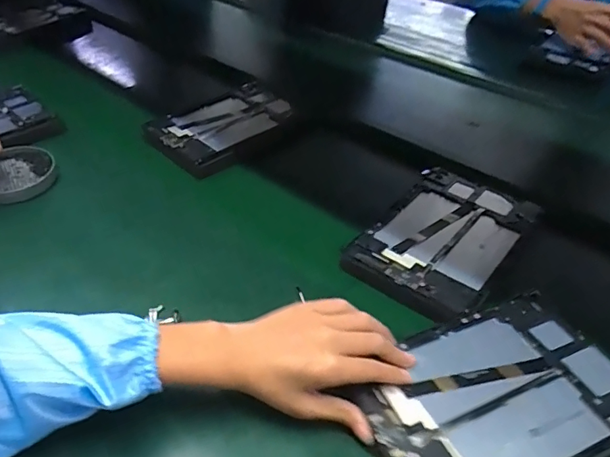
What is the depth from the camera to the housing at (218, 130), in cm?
78.3
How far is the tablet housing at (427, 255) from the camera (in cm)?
57.7
